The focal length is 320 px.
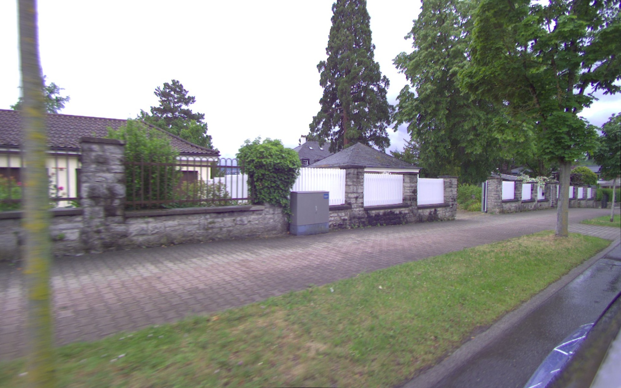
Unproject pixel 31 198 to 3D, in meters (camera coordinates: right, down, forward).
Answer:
(-4.88, 0.14, 5.72)

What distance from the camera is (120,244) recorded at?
5.90 metres

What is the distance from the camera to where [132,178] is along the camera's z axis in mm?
6358

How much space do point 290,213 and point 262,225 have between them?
864 mm

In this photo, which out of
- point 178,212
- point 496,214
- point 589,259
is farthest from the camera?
point 496,214

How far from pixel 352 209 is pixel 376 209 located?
123 cm

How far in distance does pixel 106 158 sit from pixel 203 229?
227 cm

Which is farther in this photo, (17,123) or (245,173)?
(17,123)

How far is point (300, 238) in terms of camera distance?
7673 millimetres

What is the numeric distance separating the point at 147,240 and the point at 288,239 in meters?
2.99

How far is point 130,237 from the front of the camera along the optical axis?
19.7 ft

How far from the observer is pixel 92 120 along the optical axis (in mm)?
16029

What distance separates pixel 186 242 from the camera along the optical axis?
6.64 meters

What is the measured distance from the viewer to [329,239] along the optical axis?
7.71 m

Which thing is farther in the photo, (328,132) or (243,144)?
(328,132)

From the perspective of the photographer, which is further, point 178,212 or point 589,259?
point 589,259

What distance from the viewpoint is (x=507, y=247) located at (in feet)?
24.7

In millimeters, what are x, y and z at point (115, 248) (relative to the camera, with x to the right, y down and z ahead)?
(-3462, 1020, 5832)

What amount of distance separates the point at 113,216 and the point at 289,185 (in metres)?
3.94

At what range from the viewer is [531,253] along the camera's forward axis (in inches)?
278

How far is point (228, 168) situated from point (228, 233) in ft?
4.68

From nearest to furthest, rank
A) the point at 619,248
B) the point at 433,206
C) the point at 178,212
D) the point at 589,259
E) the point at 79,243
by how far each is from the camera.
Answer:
1. the point at 79,243
2. the point at 178,212
3. the point at 589,259
4. the point at 619,248
5. the point at 433,206

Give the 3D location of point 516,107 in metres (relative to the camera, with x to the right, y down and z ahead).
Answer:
(6.53, -2.49, 9.98)
